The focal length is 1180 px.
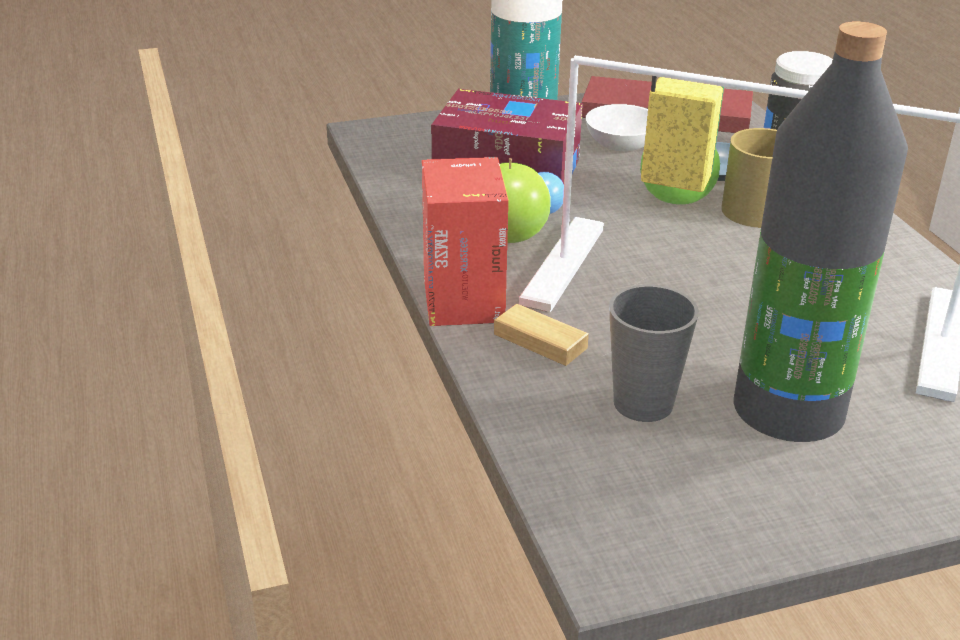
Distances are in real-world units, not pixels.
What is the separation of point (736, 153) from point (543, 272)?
240 mm

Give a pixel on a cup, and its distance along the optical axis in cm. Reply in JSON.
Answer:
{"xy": [649, 352], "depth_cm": 88.1}

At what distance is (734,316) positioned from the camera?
1053 mm

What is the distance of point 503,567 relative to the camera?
1.681 m

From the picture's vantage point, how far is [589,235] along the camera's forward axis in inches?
45.17

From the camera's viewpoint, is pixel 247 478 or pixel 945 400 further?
pixel 945 400

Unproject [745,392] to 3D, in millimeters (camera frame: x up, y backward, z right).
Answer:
(-56, -918, 206)

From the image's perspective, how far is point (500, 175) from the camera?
3.310 feet

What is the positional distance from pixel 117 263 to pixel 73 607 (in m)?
0.922

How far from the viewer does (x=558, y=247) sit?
112.8cm

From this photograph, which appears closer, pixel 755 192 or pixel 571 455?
pixel 571 455

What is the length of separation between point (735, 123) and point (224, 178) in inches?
62.08

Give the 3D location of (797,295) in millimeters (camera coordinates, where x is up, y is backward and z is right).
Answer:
(17, -841, 226)

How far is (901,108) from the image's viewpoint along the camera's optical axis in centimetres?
92.2

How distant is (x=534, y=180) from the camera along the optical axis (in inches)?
44.20

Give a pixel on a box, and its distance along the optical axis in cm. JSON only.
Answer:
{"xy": [506, 130], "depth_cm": 121.3}

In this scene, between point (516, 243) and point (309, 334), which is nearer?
point (516, 243)

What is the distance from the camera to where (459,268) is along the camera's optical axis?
1005mm

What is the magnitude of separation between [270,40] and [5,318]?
1.472 meters
